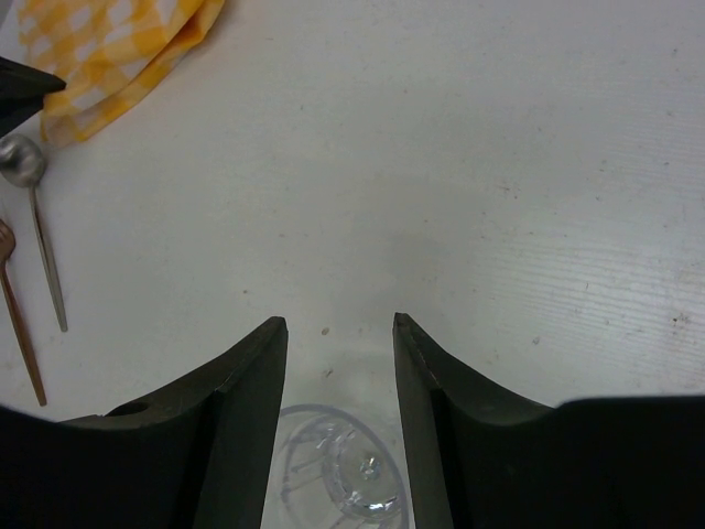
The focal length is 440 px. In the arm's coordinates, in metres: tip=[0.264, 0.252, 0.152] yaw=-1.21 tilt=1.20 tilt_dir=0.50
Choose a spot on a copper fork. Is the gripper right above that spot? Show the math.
Copper fork: at (6, 234)
Where the gripper would land: (418, 357)
Offset right in the image ≈ -0.390 m
Offset up in the image ≈ 0.132 m
Image right, in the arm's axes = (cos(yaw), sin(yaw)) = (cos(-1.21), sin(-1.21)) = (0.353, -0.936)
Image up, in the arm's axes = (-sin(yaw), cos(yaw)) = (0.936, 0.353)
Move = offset right * image right + offset up * image up = -0.390 * (0.353, -0.936) + 0.132 * (0.936, 0.353) = (-0.014, 0.412) m
New position = tip + move = (0.264, 0.252) + (-0.014, 0.412) = (0.250, 0.664) m
Length of the move = sqrt((-0.014)^2 + 0.412^2) = 0.412 m
Lined up (within 0.02 m)? 0.412 >= 0.02, so no
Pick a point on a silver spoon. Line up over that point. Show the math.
Silver spoon: at (23, 164)
Where the gripper would land: (418, 357)
Offset right in the image ≈ -0.364 m
Offset up in the image ≈ 0.194 m
Image right, in the arm's axes = (cos(yaw), sin(yaw)) = (cos(-1.21), sin(-1.21)) = (0.353, -0.936)
Image up, in the arm's axes = (-sin(yaw), cos(yaw)) = (0.936, 0.353)
Move = offset right * image right + offset up * image up = -0.364 * (0.353, -0.936) + 0.194 * (0.936, 0.353) = (0.053, 0.409) m
New position = tip + move = (0.264, 0.252) + (0.053, 0.409) = (0.317, 0.661) m
Length of the move = sqrt(0.053^2 + 0.409^2) = 0.412 m
Lined up already (within 0.02 m)? 0.412 >= 0.02, so no
